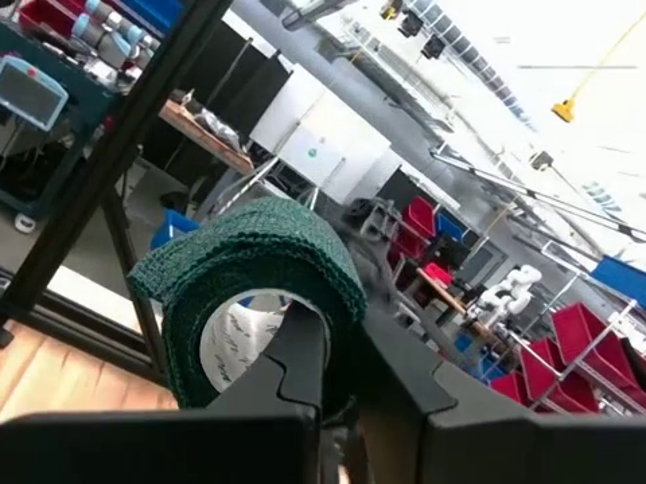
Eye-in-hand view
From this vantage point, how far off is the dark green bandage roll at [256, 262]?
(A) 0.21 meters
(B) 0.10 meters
(B) 0.10 meters
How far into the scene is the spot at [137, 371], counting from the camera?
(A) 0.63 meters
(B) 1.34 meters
(A) 0.63 meters
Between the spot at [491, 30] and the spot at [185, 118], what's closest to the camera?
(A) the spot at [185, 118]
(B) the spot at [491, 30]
(A) the spot at [185, 118]
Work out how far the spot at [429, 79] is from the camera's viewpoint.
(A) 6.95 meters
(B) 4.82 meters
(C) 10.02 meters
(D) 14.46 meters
(B) 4.82 meters
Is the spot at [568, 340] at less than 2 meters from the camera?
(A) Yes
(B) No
(B) No
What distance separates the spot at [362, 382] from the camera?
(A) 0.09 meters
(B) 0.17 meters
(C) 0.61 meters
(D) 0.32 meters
(A) 0.09 meters
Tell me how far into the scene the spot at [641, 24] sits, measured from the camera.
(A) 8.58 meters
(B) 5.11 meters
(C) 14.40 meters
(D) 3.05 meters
(D) 3.05 meters
